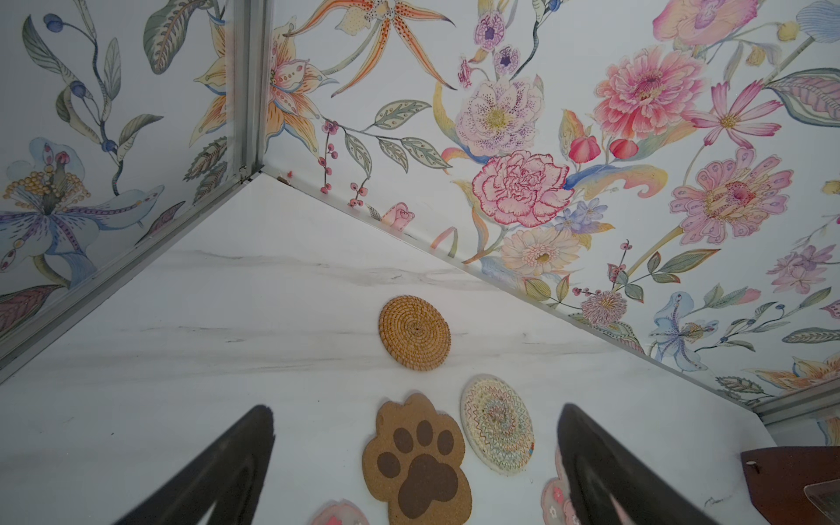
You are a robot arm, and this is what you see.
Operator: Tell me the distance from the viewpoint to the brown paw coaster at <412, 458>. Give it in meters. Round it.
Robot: It's about 0.30 m away.
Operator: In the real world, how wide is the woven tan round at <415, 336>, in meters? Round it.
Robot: Something like 0.11 m.
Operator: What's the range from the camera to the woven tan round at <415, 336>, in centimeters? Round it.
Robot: Looks like 40 cm.
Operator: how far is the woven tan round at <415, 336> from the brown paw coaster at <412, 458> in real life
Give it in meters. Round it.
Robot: Approximately 0.14 m.
